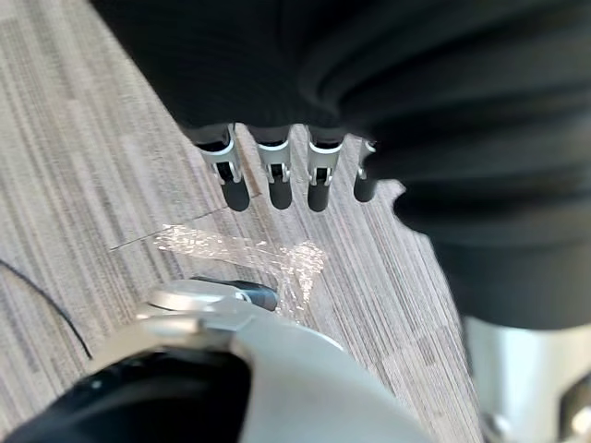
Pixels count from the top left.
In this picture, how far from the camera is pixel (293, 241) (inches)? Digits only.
23.0

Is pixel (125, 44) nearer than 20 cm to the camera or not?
Yes

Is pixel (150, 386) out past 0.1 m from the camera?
Yes

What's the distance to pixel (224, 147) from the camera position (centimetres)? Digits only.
12.5

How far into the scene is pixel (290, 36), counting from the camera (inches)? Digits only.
2.3

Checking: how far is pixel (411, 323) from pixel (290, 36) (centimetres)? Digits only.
67.4

